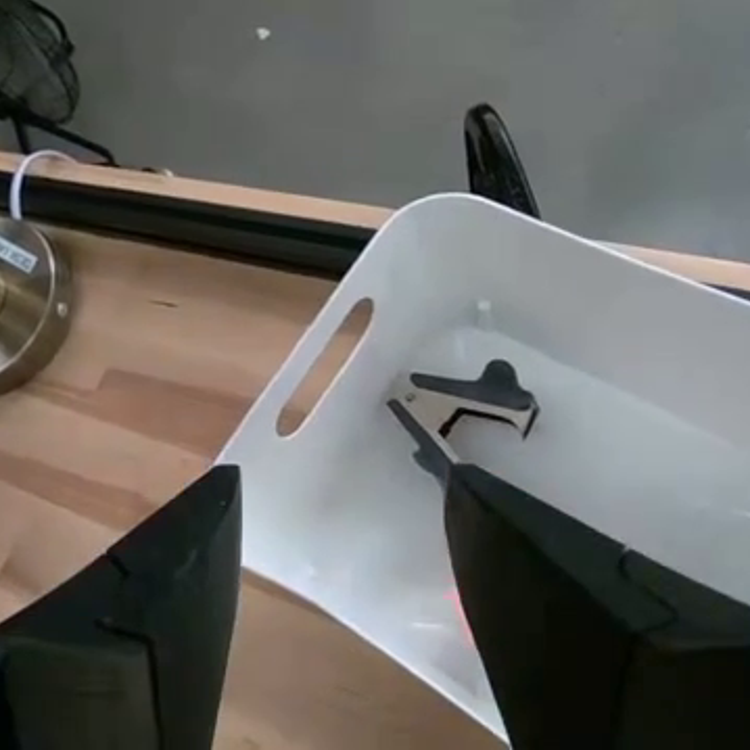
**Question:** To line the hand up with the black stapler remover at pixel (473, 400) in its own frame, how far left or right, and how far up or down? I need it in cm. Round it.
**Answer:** Shift 6cm right and 4cm down.

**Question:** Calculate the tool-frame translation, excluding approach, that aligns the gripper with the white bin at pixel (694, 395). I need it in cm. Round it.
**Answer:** Move the gripper 13cm right and 3cm down.

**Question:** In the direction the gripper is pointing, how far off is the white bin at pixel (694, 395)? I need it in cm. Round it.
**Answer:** Estimated 12cm.

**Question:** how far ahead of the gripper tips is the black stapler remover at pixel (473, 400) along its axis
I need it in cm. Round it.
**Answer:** 14cm forward.

